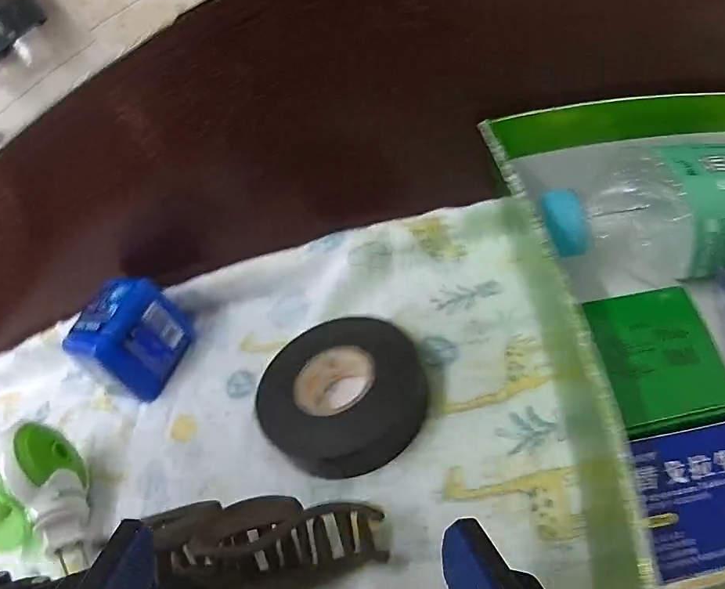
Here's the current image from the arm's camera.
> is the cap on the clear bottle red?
no, it's blue
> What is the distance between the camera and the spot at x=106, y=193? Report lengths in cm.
It's roughly 24.9 cm from the lens.
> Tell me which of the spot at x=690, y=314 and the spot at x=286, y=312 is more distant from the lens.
The spot at x=286, y=312, by depth.
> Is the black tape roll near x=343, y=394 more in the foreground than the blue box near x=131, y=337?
Yep.
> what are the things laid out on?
They're on a pale cloth with a giraffe and leaf print, spread over a dark brown table.
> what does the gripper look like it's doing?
probably reaching for the hair claw clip
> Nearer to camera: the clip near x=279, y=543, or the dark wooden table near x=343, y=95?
That would be the clip.
